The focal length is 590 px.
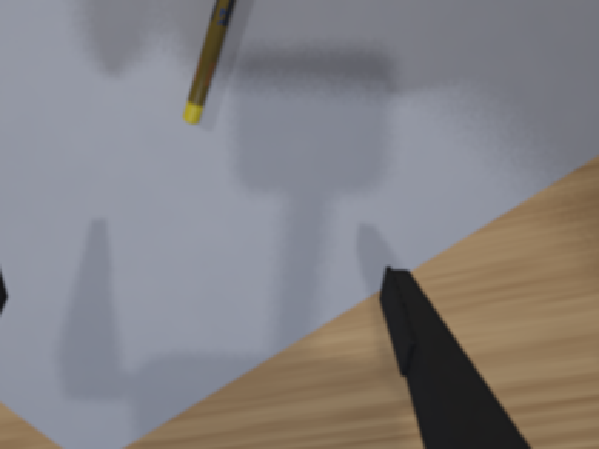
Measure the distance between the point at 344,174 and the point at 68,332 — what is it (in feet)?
0.558

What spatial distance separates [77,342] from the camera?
30.8 cm

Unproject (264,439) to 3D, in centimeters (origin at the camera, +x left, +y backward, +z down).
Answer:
(2.1, -34.1, 12.5)

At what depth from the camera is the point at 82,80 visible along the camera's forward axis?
0.784 ft

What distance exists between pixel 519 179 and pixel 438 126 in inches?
1.73

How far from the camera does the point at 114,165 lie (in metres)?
0.258

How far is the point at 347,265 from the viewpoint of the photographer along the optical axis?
28.3 centimetres

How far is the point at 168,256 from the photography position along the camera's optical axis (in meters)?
0.281

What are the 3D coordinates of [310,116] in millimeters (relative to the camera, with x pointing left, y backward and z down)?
(-4, -247, -46)

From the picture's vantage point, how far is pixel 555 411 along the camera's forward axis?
1.071 ft

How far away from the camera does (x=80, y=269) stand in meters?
0.285

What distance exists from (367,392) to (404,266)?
8.2cm

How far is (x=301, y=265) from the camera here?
0.928 ft

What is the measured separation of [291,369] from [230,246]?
8.2 cm

